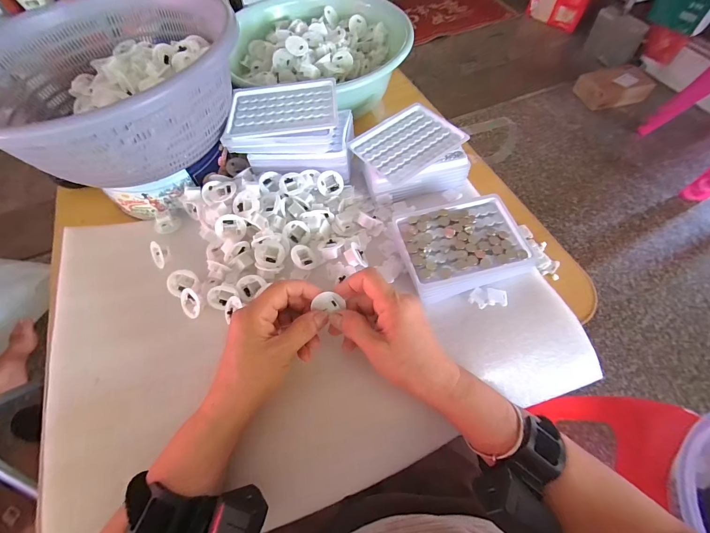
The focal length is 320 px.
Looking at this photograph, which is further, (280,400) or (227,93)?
(227,93)

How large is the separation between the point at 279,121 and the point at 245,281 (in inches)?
7.47

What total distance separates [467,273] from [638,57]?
2291mm

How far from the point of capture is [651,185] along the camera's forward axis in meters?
1.39

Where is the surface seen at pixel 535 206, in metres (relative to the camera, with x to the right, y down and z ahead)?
(0.726, -0.242, 1.276)

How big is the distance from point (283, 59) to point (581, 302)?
52.1 cm

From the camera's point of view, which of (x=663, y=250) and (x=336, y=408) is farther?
(x=663, y=250)

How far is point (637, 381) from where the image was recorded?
0.99 meters

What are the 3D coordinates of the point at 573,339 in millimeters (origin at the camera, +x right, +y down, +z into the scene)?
(226, 76, 330)

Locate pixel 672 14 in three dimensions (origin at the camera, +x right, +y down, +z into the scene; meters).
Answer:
(1.631, -1.296, 1.635)

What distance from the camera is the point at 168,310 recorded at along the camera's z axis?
362 mm

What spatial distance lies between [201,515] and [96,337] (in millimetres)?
210

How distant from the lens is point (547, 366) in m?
0.32

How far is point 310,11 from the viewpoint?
56.6 cm

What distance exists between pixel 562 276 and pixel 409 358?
0.24 m

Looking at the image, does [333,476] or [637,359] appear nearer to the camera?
[333,476]

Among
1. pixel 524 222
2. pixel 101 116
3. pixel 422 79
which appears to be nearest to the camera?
pixel 101 116

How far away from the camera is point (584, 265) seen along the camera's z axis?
1.20m

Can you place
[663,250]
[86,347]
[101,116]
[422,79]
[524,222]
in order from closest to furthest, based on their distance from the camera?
[101,116], [86,347], [524,222], [663,250], [422,79]

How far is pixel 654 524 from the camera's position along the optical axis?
0.794ft

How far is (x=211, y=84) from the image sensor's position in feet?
1.07

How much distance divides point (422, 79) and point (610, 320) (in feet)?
4.31

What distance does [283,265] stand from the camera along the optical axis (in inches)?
14.72
